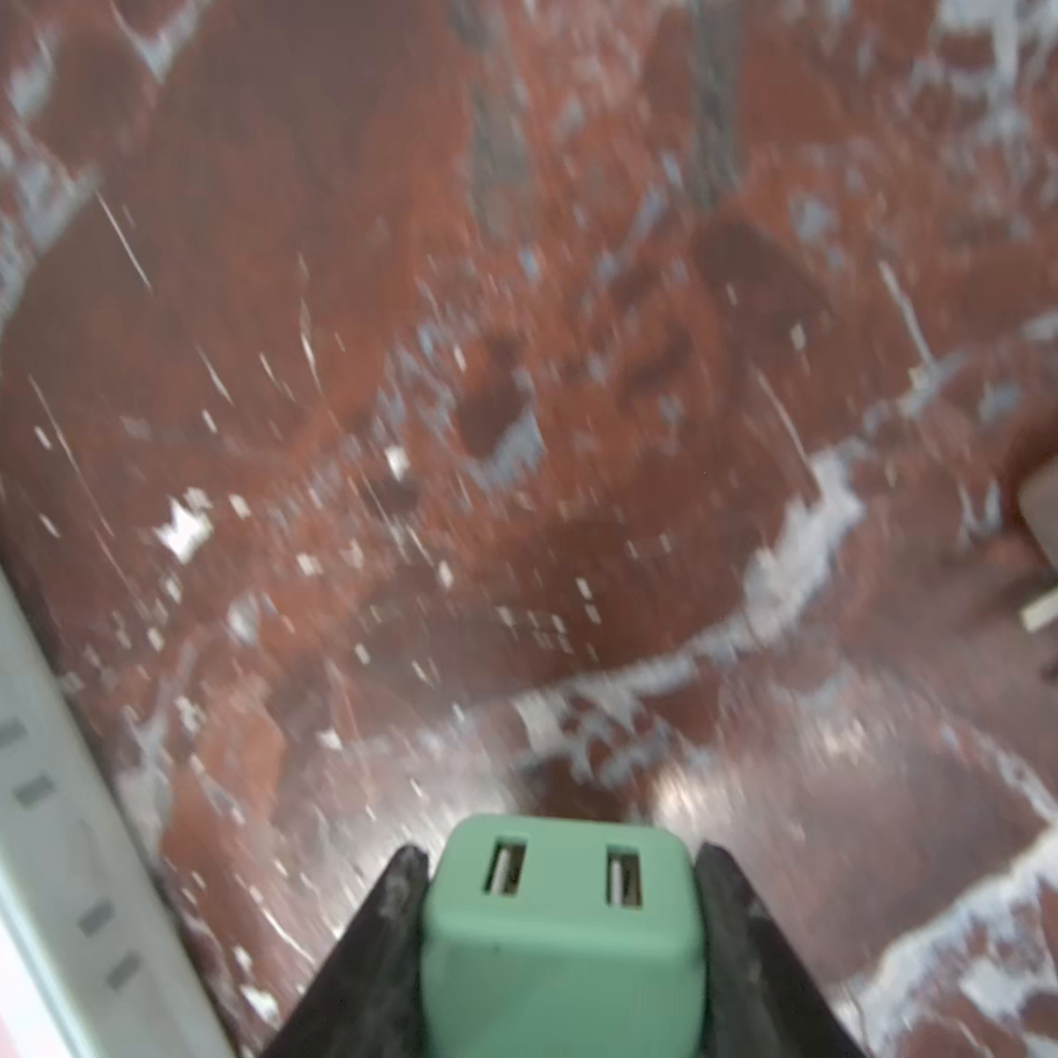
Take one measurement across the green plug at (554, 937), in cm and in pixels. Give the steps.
True size ~ 3.6 cm
Edge pixels: (423, 937), (703, 937)
Size in the image = 703 - 423 = 280 px
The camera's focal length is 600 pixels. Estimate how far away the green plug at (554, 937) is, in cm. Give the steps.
Distance = focal length * true size / size in the image = 600 * 3.6 / 280 = 7.7 cm
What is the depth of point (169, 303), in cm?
12.8
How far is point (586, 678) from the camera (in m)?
0.129
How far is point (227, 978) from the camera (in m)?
0.147
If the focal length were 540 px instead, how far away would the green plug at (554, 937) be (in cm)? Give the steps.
Distance = focal length * true size / size in the image = 540 * 3.6 / 280 = 6.9 cm
